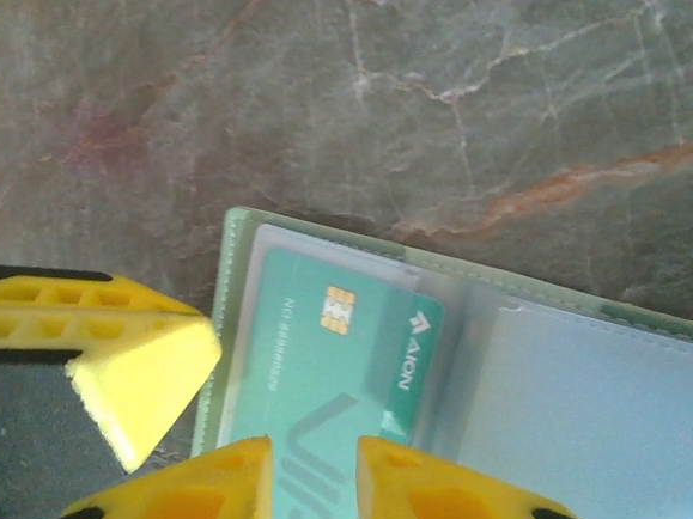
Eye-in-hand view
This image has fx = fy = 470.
### am I lined up on the teal credit card at (342, 341) to within 1 in
Write 1 for yes and 0 for no.
1

### how far away is the teal credit card at (342, 341) from the camera in this shot
No need to be exact. Use a full sentence.
The distance from the camera to the teal credit card at (342, 341) is 5 in.

